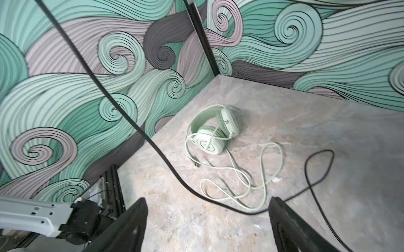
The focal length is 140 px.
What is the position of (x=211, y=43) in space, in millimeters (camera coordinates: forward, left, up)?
(752, -20, 400)

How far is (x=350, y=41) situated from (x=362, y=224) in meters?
0.383

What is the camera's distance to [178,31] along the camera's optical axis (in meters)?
0.681

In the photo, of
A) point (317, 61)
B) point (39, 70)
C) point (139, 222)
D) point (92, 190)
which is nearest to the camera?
point (139, 222)

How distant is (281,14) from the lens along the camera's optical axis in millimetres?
427

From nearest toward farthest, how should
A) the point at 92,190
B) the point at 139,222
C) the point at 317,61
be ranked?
the point at 139,222, the point at 317,61, the point at 92,190

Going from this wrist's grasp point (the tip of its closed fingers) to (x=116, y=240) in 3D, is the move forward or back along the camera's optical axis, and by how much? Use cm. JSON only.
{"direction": "back", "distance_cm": 2.8}

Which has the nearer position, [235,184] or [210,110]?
[235,184]

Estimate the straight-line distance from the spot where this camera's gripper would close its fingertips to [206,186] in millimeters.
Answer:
364

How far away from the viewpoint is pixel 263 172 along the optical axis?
1.275 feet

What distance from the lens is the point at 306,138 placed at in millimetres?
398

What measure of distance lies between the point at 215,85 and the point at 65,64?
610mm

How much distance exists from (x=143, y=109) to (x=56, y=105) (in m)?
0.299

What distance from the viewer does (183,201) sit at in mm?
434

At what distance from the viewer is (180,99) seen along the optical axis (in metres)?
0.814

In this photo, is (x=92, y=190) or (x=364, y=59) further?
(x=92, y=190)

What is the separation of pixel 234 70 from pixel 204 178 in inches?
21.32

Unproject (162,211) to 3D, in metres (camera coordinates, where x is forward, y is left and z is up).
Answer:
(0.444, 0.141, -0.256)

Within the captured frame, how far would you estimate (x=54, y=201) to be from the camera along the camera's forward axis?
0.628 m

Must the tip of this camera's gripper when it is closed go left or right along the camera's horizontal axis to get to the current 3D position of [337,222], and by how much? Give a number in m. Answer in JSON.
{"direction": "right", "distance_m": 0.252}

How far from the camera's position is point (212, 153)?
1.583 ft

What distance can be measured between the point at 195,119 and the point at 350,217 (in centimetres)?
49.4

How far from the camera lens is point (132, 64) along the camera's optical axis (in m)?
0.619

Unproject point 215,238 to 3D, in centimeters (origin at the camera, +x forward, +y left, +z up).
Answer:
(34.0, -2.0, -25.8)

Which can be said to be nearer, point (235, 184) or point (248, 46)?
point (235, 184)

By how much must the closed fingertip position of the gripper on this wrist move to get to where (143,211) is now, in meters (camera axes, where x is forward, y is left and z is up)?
(-0.004, 0.040, -0.002)

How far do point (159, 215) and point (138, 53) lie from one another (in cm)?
60.2
